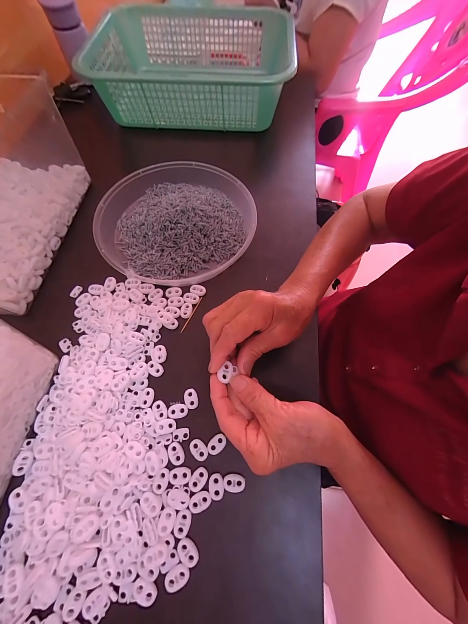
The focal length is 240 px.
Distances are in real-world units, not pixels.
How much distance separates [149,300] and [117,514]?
9.23 inches

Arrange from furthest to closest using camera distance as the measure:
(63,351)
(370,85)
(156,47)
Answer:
(370,85) → (156,47) → (63,351)

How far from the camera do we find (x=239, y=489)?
0.247 m

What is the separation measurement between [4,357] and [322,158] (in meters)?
1.152

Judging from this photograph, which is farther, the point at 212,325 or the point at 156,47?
the point at 156,47

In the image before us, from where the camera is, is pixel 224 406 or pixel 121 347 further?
pixel 121 347

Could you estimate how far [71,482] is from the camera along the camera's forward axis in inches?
9.40

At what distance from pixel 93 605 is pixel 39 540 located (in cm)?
7.4

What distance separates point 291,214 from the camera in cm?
40.8

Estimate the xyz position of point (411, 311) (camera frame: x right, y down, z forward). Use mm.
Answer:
(177, -1, 237)

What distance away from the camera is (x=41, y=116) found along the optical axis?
0.327 metres

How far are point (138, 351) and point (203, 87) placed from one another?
1.475 ft

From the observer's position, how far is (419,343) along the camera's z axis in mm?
227

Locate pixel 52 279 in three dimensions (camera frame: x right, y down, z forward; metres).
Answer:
(-0.274, -0.049, 0.359)

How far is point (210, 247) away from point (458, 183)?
0.280 metres

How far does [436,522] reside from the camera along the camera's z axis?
0.708 feet

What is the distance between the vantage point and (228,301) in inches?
10.06

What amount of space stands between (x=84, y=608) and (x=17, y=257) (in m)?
0.388

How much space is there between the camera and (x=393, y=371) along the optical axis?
0.246 m

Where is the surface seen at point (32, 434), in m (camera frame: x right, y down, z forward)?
(-0.222, 0.135, 0.265)

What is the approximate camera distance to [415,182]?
0.254 metres

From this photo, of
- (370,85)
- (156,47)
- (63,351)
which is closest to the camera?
(63,351)

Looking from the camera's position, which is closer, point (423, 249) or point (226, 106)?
point (423, 249)
